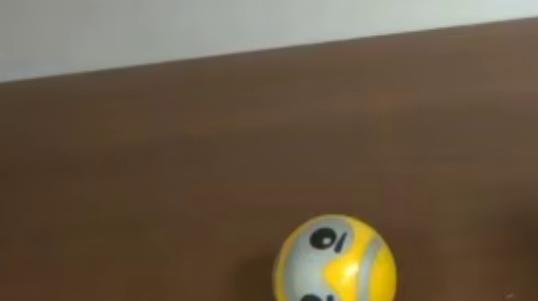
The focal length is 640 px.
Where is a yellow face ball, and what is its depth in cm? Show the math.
Location: (337, 264)
Endpoints: (274, 277), (395, 277)
Span in the image = 395 - 274 = 121 px
Real span: about 5.5 cm
Depth = focal length * real span / span in the image = 640 * 5.5 / 121 = 29.1 cm
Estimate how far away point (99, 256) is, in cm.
39.0
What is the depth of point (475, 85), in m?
0.520
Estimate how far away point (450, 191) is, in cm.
40.3
